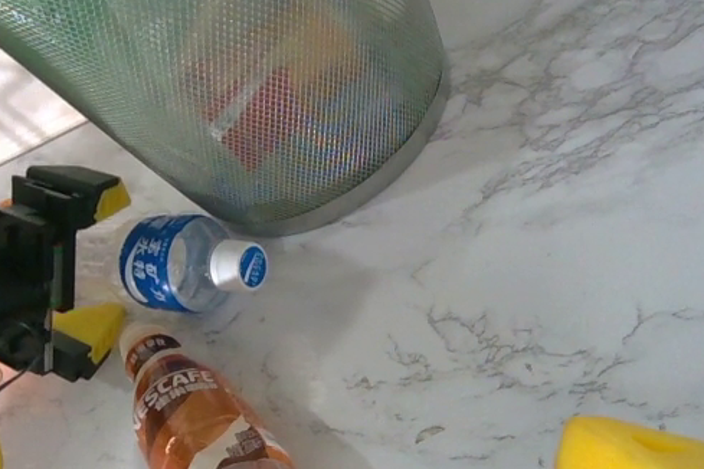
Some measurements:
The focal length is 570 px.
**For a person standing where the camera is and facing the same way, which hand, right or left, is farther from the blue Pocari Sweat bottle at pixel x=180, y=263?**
Right.

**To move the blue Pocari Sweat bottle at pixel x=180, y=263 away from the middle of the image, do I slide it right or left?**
Left.

